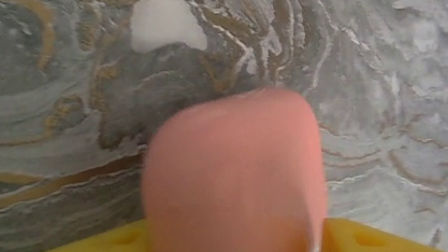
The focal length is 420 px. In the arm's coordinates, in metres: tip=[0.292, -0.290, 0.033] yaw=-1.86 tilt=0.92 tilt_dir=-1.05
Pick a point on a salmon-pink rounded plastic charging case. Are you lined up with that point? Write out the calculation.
Salmon-pink rounded plastic charging case: pixel (233, 180)
Where the gripper would land if lowered straight down: (239, 239)
Error right in the image ≈ -0.012 m
Error up in the image ≈ 0.014 m
Image right, in the arm's axes = (cos(yaw), sin(yaw)) = (cos(-1.86), sin(-1.86)) = (-0.285, -0.958)
Image up, in the arm's axes = (-sin(yaw), cos(yaw)) = (0.958, -0.285)
Move = error right × image right + error up × image up = -0.012 × (-0.285, -0.958) + 0.014 × (0.958, -0.285) = (0.017, 0.008) m
Target = tip + move = (0.292, -0.290) + (0.017, 0.008) = (0.309, -0.282) m
Distance to move = √(0.017² + 0.008²) = 0.019 m
Lined up (within 0.02 m)? 0.019 < 0.02, so yes
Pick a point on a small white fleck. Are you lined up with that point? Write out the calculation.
Small white fleck: pixel (168, 21)
Where the gripper would land if lowered straight down: (239, 239)
Error right in the image ≈ -0.010 m
Error up in the image ≈ 0.051 m
Image right, in the arm's axes = (cos(yaw), sin(yaw)) = (cos(-1.86), sin(-1.86)) = (-0.285, -0.958)
Image up, in the arm's axes = (-sin(yaw), cos(yaw)) = (0.958, -0.285)
Move = error right × image right + error up × image up = -0.010 × (-0.285, -0.958) + 0.051 × (0.958, -0.285) = (0.052, -0.005) m
Target = tip + move = (0.292, -0.290) + (0.052, -0.005) = (0.344, -0.295) m
Distance to move = √(0.052² + (-0.005)²) = 0.052 m
Lined up (within 0.02 m)? 0.052 ≥ 0.02, so no
